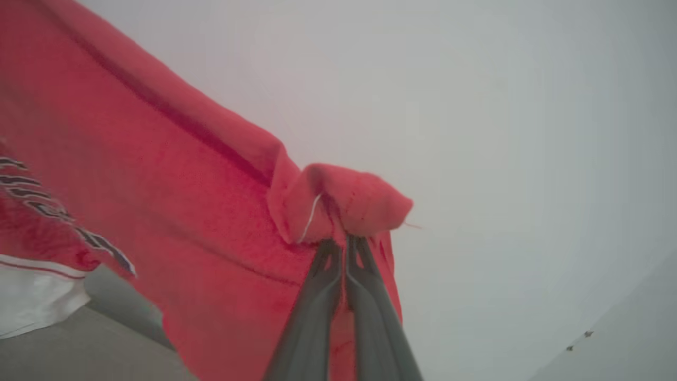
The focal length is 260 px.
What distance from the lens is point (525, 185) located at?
1.186 feet

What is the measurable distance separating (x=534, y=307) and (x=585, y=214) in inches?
6.06

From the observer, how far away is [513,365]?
38.5cm

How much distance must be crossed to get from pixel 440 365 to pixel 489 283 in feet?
0.562

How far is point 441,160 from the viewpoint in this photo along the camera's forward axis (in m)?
0.359

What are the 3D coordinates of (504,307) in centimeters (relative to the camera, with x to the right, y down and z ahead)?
(22.4, 15.6, 34.5)

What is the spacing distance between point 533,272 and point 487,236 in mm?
67

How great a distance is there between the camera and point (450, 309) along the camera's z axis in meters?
0.362

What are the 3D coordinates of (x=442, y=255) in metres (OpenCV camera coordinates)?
(0.142, 0.088, 0.354)

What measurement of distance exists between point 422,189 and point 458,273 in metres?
0.121

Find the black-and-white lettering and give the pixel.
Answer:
(58, 211)

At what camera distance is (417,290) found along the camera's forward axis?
0.369m

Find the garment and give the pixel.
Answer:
(185,211)

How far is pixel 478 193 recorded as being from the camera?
0.360 metres

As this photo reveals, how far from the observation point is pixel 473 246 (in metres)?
0.339

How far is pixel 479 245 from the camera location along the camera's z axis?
0.337 metres
